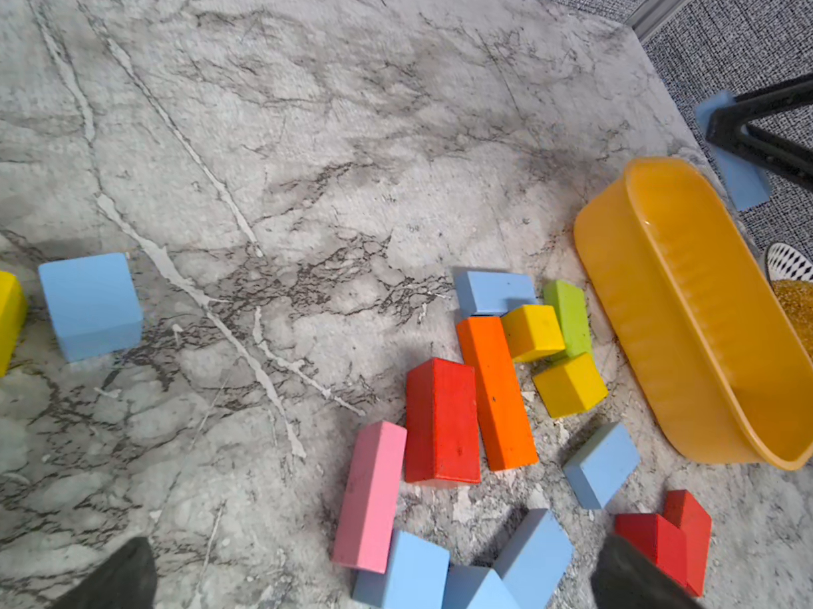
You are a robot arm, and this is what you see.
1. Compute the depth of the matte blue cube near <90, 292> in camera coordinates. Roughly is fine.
170 millimetres
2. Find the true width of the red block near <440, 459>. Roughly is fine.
37 millimetres
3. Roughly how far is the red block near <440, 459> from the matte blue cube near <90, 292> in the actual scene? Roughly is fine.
166 millimetres
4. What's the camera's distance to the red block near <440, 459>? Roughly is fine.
217 millimetres
